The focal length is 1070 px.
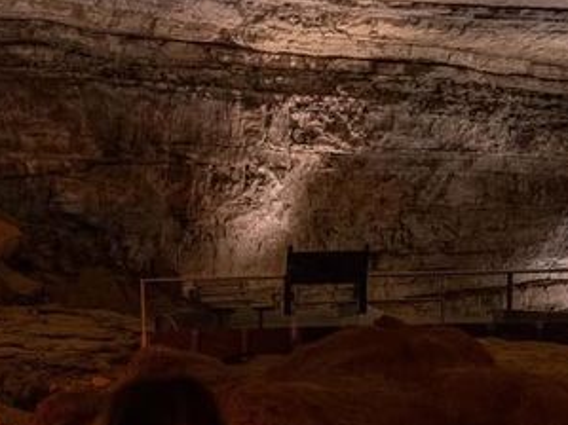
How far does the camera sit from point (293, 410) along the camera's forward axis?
7327 mm

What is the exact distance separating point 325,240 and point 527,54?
15.5 ft

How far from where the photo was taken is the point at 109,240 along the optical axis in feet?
56.1

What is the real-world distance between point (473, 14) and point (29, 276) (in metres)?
7.57

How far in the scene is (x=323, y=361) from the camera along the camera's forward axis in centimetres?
918

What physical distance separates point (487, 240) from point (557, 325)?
24.9 ft

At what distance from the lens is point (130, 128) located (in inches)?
672

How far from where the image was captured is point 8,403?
33.9ft

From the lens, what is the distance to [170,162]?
17.4 meters

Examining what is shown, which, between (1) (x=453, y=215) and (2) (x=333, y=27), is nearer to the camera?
(2) (x=333, y=27)

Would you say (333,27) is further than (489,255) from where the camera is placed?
No

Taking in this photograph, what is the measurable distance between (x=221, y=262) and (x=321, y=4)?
4860mm

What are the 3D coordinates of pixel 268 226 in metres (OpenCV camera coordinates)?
(-0.25, 0.25, 18.28)

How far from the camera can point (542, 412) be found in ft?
24.4

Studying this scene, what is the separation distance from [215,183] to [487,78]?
16.9 ft

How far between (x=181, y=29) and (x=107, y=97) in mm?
1703

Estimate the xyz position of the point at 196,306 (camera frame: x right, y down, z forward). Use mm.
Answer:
(-1253, 1360, 15414)

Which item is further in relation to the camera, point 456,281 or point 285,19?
point 456,281

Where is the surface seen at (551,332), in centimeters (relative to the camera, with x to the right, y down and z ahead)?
(340, 153, 1341)

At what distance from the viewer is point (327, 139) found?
18.5m

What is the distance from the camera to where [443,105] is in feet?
62.1
